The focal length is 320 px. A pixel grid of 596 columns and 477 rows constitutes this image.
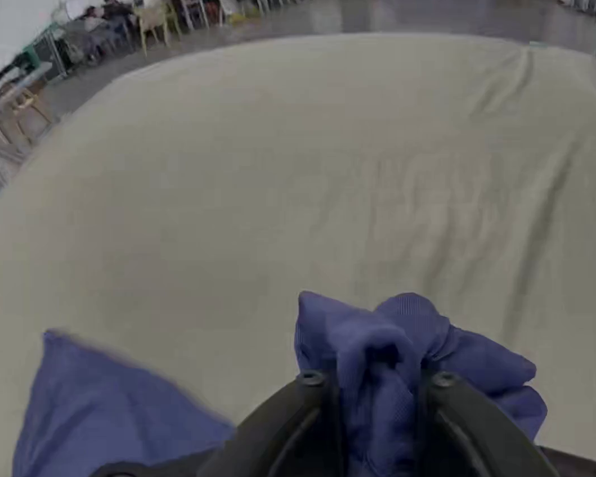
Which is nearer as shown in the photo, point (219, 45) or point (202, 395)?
point (202, 395)

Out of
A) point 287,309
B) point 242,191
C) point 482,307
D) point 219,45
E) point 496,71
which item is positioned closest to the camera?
point 482,307

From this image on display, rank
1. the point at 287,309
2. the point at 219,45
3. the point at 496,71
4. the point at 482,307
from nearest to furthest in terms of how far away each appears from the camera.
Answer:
1. the point at 482,307
2. the point at 287,309
3. the point at 496,71
4. the point at 219,45

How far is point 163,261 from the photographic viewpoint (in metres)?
0.40

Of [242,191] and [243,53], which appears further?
[243,53]

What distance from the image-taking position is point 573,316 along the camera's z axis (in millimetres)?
219

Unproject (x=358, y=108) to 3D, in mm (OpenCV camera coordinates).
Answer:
(103, -236, 543)

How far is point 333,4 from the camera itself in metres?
4.20

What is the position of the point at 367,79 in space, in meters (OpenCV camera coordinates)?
(0.139, -0.348, 0.631)

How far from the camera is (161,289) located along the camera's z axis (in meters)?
0.37

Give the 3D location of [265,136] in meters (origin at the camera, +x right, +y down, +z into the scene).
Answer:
(-0.061, -0.177, 0.546)

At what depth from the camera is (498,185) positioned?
0.35 meters

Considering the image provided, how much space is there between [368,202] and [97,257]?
1.364 ft

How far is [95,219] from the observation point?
0.52m

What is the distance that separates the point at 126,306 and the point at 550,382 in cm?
46.3

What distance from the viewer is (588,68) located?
540 millimetres

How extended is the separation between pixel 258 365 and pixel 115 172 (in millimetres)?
541

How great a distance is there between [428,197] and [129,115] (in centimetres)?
87.9

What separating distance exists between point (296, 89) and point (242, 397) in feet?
2.00

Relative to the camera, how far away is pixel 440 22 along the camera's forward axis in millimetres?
2788

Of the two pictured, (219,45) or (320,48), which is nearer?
(320,48)

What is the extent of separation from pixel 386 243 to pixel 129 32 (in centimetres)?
637.7

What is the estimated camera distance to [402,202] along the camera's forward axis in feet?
1.21
